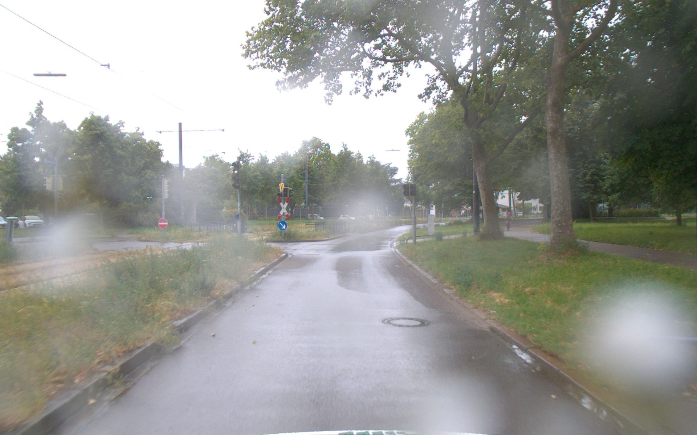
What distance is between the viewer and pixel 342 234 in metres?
44.7

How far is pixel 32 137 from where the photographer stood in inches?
1739

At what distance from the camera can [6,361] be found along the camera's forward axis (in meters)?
5.28

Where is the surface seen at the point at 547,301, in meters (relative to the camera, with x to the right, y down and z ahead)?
(3.14, 1.35, 9.53)

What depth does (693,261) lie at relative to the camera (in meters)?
14.1

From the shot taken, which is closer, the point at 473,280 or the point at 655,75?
the point at 473,280

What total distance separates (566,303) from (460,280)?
300cm

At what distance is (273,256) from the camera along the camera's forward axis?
1964 cm

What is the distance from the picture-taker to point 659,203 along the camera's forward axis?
22.0m

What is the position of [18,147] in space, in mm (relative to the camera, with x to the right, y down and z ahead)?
(-26325, -4952, 45958)

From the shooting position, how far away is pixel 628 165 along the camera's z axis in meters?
24.8

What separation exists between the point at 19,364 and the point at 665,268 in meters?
11.4

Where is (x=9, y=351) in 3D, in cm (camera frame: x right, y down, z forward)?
(-321, 122, 546)

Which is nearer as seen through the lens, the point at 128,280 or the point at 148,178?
the point at 128,280

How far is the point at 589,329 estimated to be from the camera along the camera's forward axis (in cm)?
721

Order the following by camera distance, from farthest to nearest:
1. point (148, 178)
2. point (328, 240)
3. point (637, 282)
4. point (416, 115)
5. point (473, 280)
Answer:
point (416, 115)
point (148, 178)
point (328, 240)
point (473, 280)
point (637, 282)

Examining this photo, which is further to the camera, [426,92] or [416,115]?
[416,115]

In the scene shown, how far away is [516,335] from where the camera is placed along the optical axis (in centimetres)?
775

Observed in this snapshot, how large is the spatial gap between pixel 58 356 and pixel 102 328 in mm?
1239

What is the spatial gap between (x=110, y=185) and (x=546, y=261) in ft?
161

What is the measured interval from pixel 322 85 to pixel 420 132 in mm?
52003

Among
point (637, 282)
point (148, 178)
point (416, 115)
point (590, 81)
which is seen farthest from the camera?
point (416, 115)

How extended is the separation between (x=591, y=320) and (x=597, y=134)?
19.2 m
